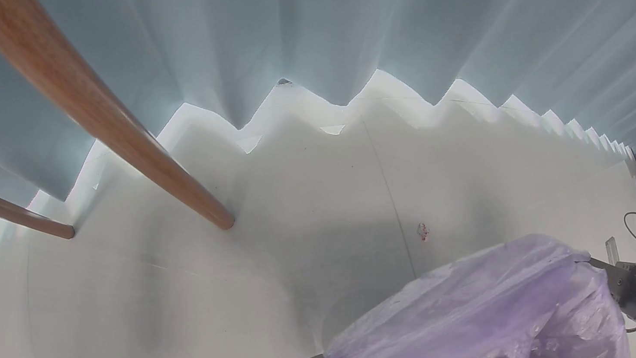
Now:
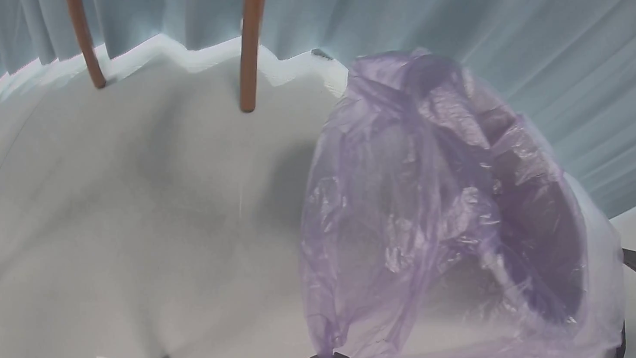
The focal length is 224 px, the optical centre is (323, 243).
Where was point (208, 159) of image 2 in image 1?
[214, 311]
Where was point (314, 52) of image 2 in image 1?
[279, 84]
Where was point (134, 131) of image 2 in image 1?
[129, 292]
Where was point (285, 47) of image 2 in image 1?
[238, 111]
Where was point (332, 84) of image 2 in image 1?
[315, 120]
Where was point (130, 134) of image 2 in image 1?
[127, 296]
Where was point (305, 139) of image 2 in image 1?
[306, 240]
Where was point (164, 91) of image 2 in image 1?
[132, 224]
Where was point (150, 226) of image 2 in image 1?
out of view
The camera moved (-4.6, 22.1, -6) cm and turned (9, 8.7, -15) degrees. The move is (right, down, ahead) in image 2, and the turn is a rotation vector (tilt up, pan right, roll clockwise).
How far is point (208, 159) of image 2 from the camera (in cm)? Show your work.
Match in image 1: (214, 311)
Lens distortion: too large to triangulate
Estimated depth ≈ 31.1 cm
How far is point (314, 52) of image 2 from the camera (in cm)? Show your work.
Match in image 1: (279, 84)
Lens distortion: too large to triangulate
Estimated depth ≈ 48.8 cm
